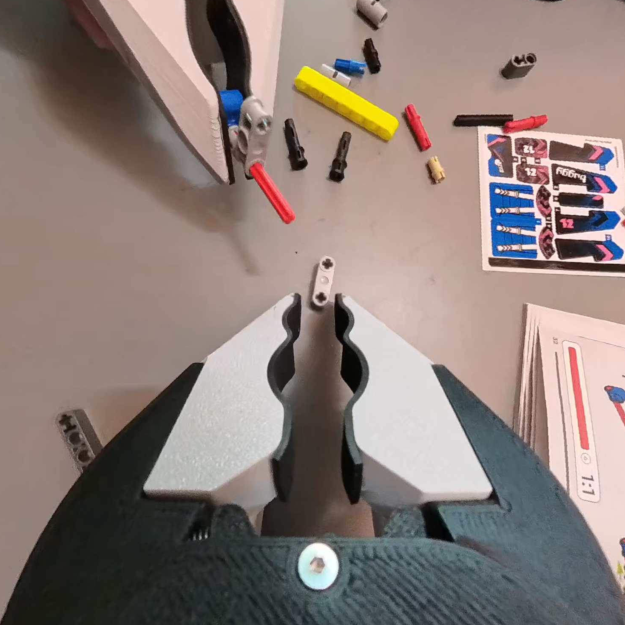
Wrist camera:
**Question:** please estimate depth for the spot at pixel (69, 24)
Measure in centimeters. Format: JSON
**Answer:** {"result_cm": 17.3}

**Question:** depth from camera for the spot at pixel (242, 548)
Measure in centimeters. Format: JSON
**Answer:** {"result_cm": 5.0}

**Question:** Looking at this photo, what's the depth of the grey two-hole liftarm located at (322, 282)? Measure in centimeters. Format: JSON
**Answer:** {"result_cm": 16.2}

